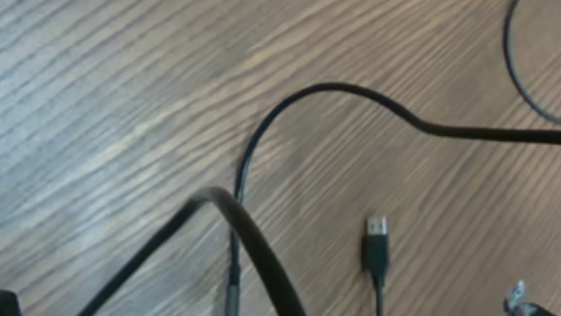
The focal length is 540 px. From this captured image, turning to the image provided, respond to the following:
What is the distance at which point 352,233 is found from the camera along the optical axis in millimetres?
381

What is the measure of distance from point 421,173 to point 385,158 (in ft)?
0.12

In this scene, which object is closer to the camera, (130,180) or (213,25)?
(130,180)

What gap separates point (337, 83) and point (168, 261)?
170 millimetres

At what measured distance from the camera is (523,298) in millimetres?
449

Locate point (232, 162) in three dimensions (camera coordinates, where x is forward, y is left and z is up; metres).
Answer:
(0.346, 0.031, -0.002)

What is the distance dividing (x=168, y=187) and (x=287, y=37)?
134mm

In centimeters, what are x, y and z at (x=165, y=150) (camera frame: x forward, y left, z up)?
(32.7, 7.0, 0.5)

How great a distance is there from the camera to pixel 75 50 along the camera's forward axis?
31.0 cm

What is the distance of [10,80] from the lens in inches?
11.50

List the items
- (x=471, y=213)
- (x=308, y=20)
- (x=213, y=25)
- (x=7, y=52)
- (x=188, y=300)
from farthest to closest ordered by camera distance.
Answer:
(x=471, y=213)
(x=308, y=20)
(x=213, y=25)
(x=188, y=300)
(x=7, y=52)

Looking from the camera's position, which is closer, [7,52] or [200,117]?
[7,52]

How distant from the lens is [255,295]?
34.3 centimetres

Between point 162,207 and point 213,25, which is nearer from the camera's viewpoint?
point 162,207

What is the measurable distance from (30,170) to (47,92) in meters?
0.04

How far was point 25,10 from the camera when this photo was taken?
11.79 inches

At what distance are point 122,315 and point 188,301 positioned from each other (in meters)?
0.04

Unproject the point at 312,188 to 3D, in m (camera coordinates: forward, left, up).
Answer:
(0.370, -0.021, -0.021)

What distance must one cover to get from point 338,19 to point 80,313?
10.30 inches

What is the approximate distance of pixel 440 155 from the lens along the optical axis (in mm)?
426

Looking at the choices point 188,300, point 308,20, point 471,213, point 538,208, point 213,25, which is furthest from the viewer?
point 538,208

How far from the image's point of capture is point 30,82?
11.67 inches

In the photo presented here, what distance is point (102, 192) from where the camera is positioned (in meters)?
0.31
